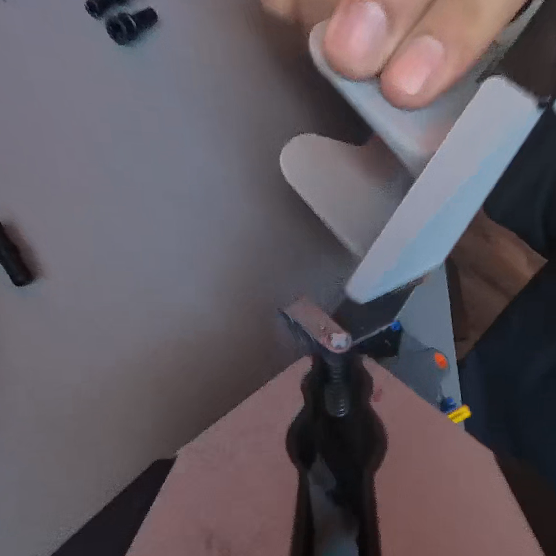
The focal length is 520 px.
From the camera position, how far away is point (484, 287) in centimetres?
152.4

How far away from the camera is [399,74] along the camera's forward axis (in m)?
0.14

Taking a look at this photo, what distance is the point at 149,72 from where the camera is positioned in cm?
21.4

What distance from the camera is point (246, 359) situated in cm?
17.5

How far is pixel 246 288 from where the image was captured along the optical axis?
192mm

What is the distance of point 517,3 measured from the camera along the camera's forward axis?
15.4 cm

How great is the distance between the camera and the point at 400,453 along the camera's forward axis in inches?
3.50

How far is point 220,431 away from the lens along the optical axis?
0.10 m

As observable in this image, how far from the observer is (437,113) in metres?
0.14
